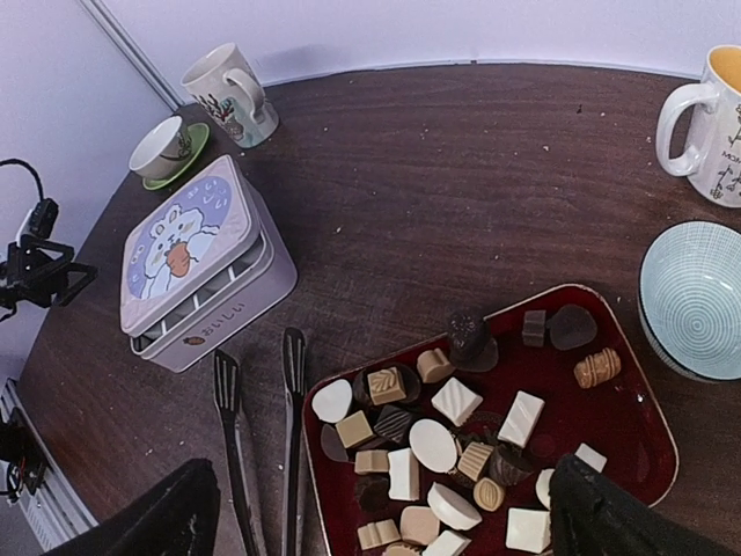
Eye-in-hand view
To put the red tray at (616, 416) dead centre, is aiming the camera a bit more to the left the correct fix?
No.
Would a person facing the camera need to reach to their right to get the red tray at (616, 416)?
No.
